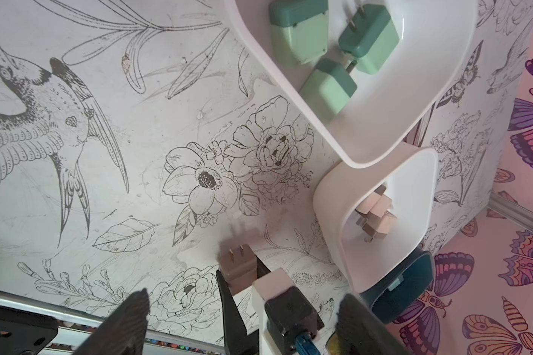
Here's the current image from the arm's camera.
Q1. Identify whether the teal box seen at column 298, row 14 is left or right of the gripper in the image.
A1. right

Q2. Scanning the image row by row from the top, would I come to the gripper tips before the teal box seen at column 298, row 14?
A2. no

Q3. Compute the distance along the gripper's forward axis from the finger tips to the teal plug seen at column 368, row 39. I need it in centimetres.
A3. 19.0

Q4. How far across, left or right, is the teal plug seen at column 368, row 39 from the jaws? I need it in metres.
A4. 0.112 right

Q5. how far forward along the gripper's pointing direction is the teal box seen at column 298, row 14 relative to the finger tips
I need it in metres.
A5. 0.154

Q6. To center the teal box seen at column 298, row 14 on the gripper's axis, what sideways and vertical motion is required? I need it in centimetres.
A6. 4.0 right, then 9.6 up

